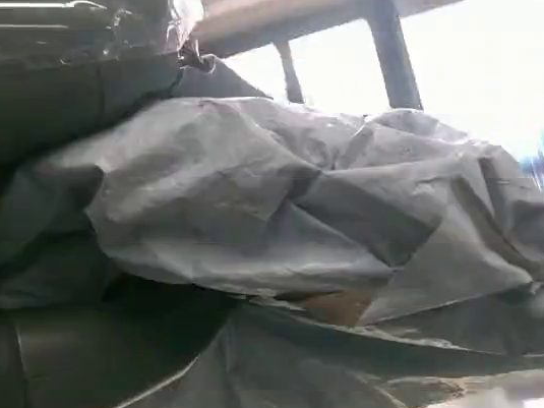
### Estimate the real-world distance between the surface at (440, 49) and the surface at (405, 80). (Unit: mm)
Somewhere around 253 mm.

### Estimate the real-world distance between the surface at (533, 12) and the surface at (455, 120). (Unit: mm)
Somewhere around 596 mm.

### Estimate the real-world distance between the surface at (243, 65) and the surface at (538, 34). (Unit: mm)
Somewhere around 1438 mm.

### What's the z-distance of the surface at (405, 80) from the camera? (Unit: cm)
221.2 cm.

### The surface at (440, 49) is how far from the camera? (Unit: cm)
225.1 cm or so.

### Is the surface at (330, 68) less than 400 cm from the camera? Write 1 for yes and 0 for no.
1

